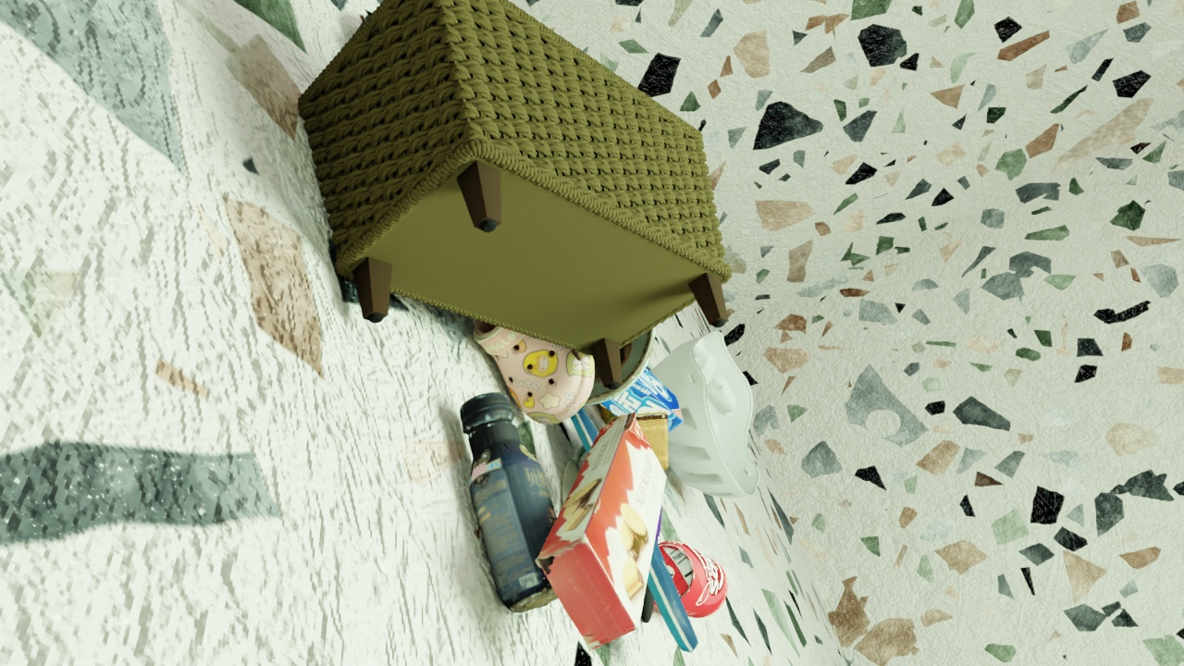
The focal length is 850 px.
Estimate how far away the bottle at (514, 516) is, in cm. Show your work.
Endpoints: (485, 393), (539, 607)
Actual span ≈ 16.4 cm
Apparent span = √((539 − 485)² + (607 − 393)²) = 221 px
Depth = focal length × actual span ÷ apparent span = 850 × 16.4 ÷ 221 = 63.1 cm
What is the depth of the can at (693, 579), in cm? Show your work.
Endpoints: (673, 541), (706, 617)
Actual span ≈ 9.4 cm
Apparent span = √((706 − 673)² + (617 − 541)²) = 83 px
Depth = focal length × actual span ÷ apparent span = 850 × 9.4 ÷ 83 = 96.3 cm
